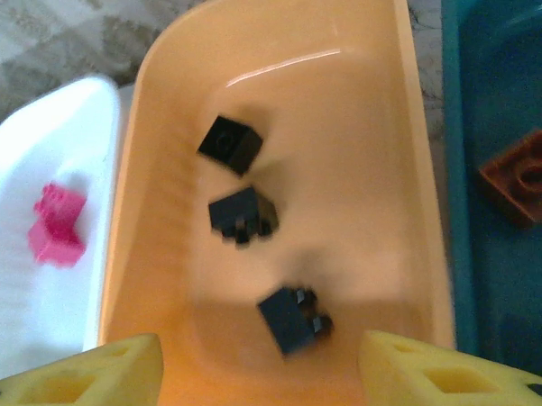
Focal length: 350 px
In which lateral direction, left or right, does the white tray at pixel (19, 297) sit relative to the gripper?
left

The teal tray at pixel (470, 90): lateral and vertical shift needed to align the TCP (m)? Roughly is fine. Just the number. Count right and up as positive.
[0.12, 0.05]

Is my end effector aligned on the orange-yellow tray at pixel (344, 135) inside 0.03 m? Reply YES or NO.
NO

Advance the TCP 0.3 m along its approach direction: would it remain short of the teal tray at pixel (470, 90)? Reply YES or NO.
NO

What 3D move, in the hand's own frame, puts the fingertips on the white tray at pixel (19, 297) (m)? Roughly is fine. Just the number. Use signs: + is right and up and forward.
[-0.20, -0.11, 0.17]

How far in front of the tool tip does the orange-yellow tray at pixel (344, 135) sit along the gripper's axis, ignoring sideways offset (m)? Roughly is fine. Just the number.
0.15

